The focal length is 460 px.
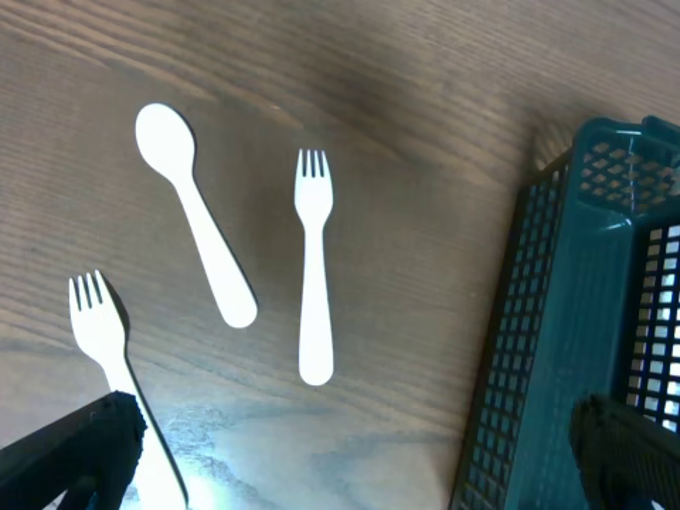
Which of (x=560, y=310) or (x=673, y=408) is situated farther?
(x=560, y=310)

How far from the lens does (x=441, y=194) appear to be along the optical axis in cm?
33.6

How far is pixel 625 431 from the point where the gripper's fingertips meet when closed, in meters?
0.050

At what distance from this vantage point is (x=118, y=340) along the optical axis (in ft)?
0.940

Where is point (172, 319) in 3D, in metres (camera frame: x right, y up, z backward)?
(-0.106, -0.041, -0.294)

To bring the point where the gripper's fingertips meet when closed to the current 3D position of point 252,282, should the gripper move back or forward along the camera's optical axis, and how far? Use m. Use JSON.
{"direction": "forward", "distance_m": 0.210}

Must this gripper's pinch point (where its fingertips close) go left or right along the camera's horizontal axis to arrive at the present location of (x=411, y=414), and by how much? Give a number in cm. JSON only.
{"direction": "right", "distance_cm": 4.7}

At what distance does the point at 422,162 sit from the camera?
33.7cm

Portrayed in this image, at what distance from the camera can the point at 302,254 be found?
313 mm

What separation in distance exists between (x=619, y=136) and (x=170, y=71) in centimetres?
29.1

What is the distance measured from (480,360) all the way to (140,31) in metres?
0.329

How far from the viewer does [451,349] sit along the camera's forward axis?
32.1 centimetres

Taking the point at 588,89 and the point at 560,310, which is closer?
the point at 560,310

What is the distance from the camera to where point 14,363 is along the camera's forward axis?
0.905ft

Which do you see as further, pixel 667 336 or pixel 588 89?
pixel 588 89

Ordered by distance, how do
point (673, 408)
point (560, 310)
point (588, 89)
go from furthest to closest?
point (588, 89)
point (560, 310)
point (673, 408)

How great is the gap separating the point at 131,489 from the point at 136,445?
0.219 metres

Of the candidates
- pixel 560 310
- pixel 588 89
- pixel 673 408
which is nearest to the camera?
pixel 673 408

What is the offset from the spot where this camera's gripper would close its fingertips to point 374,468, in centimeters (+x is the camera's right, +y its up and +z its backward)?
(2.1, -10.7, -20.6)

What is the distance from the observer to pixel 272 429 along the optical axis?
0.294 m

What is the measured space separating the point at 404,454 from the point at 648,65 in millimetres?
378

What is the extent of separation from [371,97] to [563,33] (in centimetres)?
17.9

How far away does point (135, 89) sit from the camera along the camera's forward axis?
1.020 feet

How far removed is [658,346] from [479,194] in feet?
0.529

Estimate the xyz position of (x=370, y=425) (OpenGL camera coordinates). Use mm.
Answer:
(20, -113, -305)

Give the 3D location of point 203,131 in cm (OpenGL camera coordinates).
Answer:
(-9.3, 8.4, -31.4)

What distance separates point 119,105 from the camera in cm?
30.8
